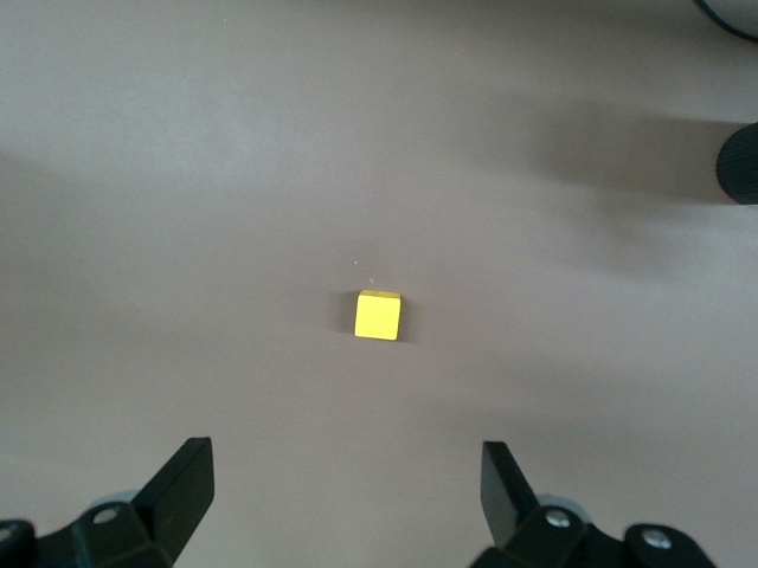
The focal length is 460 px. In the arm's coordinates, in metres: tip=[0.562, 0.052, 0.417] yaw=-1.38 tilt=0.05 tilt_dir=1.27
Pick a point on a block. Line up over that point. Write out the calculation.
Block: at (377, 315)
Going straight down, the gripper lands at: (382, 307)
Error right in the image ≈ -0.007 m
Error up in the image ≈ -0.010 m
Image right, in the arm's axes = (cos(yaw), sin(yaw)) = (cos(-1.38), sin(-1.38)) = (0.190, -0.982)
Image up, in the arm's axes = (-sin(yaw), cos(yaw)) = (0.982, 0.190)
Move = error right * image right + error up * image up = -0.007 * (0.190, -0.982) + (-0.010) * (0.982, 0.190) = (-0.011, 0.005) m
Target = tip + move = (0.562, 0.052) + (-0.011, 0.005) = (0.551, 0.057) m
Length of the move = sqrt((-0.011)^2 + 0.005^2) = 0.012 m
Already lined up (within 0.02 m)? 0.012 < 0.02, so yes
